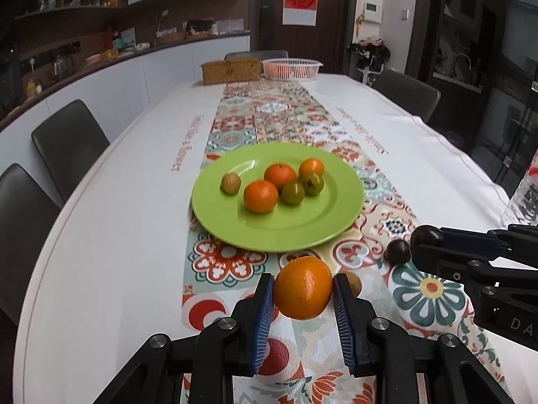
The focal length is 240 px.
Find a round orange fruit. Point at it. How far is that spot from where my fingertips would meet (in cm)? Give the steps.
Where the fingertips would meet: pixel (302, 281), depth ~ 13.1 cm
Round orange fruit: pixel (303, 292), depth ~ 10.5 cm
Forward = object depth - fingertip depth = 10.5 - 13.1 = -2.6 cm
Right of the fingertips ~ 0.0 cm
Down from the fingertips ~ -0.2 cm
Straight-line distance = sqrt(forward**2 + right**2 + down**2) = sqrt((-2.6)**2 + 0.0**2 + (-0.2)**2) = 2.6 cm
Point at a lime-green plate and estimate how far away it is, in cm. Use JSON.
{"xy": [328, 223], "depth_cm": 25.6}
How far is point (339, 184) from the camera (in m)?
0.312
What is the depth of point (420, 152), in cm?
44.8
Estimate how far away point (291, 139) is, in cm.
43.3
